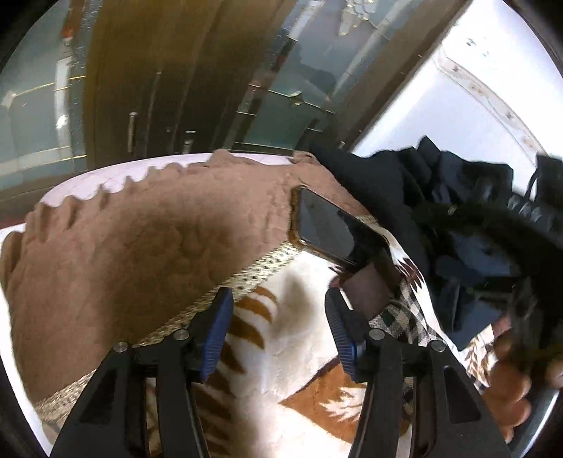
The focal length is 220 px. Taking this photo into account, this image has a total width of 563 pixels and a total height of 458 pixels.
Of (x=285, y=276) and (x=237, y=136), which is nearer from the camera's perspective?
(x=285, y=276)

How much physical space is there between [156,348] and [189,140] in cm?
60.5

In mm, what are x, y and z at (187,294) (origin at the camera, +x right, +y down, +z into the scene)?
(-54, 34, 115)

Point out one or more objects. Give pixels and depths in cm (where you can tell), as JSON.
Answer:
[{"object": "white wall", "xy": [457, 106]}, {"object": "black-and-white checked cloth", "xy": [405, 317]}, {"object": "dark navy garment", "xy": [384, 183], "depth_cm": 31.8}, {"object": "white leaf-patterned blanket", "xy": [299, 381], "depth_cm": 11.9}, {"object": "black phone", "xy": [324, 229], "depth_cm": 20.5}]

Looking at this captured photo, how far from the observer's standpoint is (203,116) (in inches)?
19.74

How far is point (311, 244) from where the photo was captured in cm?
18.4

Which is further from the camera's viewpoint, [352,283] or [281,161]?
[281,161]

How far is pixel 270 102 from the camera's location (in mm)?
562

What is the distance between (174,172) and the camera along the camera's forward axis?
0.159 metres

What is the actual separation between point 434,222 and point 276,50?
0.575 metres

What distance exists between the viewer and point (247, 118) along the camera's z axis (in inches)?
22.72

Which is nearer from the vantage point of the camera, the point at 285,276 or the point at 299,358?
the point at 299,358

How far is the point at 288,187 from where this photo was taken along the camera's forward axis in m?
0.220

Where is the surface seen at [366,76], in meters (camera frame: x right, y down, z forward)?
(0.314, -0.578, 0.584)

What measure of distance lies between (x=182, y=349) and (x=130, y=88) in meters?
0.547

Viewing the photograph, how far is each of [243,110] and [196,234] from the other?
54.8 centimetres

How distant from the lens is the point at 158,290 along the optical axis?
0.107 m

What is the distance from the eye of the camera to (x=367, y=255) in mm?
225
